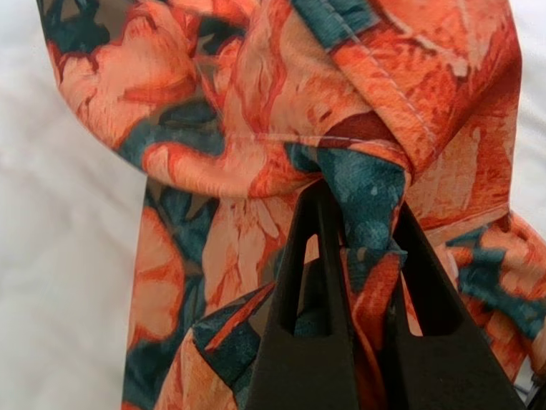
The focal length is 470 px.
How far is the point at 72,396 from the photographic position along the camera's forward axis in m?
0.32

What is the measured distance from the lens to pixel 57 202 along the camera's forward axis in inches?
13.82

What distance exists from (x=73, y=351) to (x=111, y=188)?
0.393 feet

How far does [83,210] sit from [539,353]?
1.273 ft

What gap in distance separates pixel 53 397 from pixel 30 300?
0.222ft

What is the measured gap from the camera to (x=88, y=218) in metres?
0.35

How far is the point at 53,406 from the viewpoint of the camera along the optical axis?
0.32 m

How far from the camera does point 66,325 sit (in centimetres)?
33.0

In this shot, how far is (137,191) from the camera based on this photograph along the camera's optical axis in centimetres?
36.1

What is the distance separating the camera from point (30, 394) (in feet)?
1.04

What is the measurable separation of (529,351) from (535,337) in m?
0.02

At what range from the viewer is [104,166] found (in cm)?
36.3

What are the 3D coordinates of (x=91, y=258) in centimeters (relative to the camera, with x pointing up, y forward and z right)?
(-3.8, 34.2, -12.9)

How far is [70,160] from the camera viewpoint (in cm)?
36.0

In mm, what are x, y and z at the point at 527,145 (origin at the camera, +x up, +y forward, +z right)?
(56, 419, 238)

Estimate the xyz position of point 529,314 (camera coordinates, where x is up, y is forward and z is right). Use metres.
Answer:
(-0.090, 0.365, 0.211)

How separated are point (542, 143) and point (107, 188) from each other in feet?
1.26
